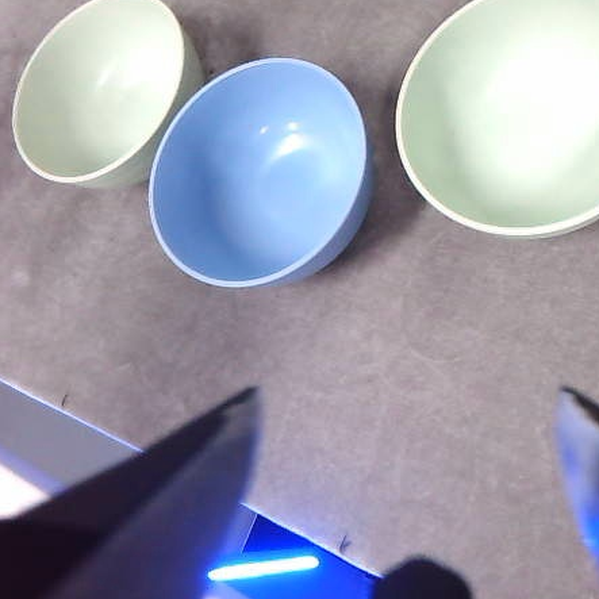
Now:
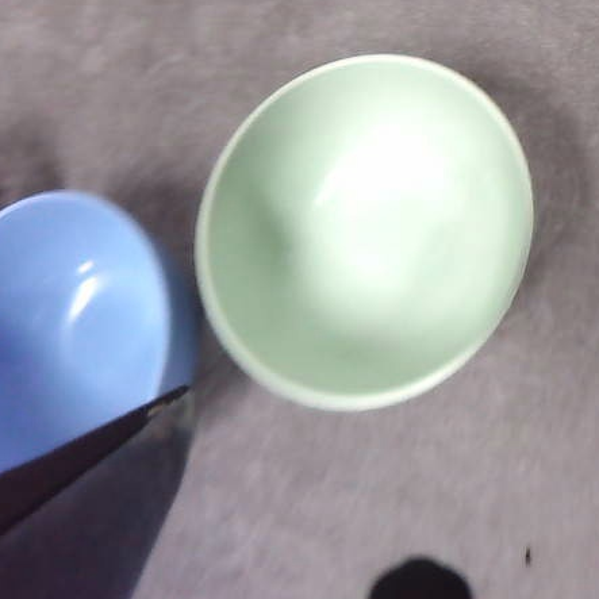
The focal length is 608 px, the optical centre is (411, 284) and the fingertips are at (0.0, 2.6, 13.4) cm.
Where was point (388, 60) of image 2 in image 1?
out of view
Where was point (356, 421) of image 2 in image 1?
[486, 276]
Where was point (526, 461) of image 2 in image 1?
out of view
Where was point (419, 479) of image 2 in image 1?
[533, 325]
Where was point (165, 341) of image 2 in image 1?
[358, 186]
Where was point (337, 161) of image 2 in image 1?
[502, 70]
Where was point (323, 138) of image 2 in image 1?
[496, 47]
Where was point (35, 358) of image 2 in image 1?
[235, 193]
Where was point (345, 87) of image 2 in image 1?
[523, 5]
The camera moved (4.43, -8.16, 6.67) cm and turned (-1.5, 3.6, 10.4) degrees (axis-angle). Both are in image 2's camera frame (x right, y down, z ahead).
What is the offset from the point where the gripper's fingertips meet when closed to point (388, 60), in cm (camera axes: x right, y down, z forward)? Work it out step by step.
Same point in image 1: out of view, so can't triangulate
Depth ~ 24.6 cm
Right of the camera = (x - centre x) * depth / focal length = (388 - 411) * 24.6 / 608 = -0.9 cm
Down from the camera = (y - centre y) * depth / focal length = (60 - 284) * 24.6 / 608 = -9.1 cm
Offset = (right, down, depth) - fingertips = (-0.9, -9.1, 24.6) - (0.0, 2.6, 13.4) = (-0.9, -11.7, 11.2) cm
Would the fingertips close on that exact spot? no
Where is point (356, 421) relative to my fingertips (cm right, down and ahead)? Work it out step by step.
Same point in image 1: (486, 276)
Lens distortion: small
Corrected for the turn = (486, 276) rotated by (1.5, -3.6, -10.4) degrees = (444, 250)
Disparity in y = 250 - 421 = -171 px
Pixels from centre = 250 - 284 = -34 px
Depth = (focal length * move down - pixels from centre * move ahead) / disparity = (608 * (-8.16) - (-34) * 6.67) / (-171) = (-4961.28 - (-226.78)) / (-171) = -4734.5 / (-171) = 27.7 cm
Right of the camera = (x - centre x) * depth / focal length = (356 - 411) * 27.7 / 608 = -2.5 cm
Down from the camera = (y - centre y) * depth / focal length = (421 - 284) * 27.7 / 608 = 6.2 cm
Offset = (right, down, depth) - fingertips = (-2.5, 6.2, 27.7) - (0.0, 2.6, 13.4) = (-2.5, 3.6, 14.3) cm
Would the fingertips close on that exact spot? no
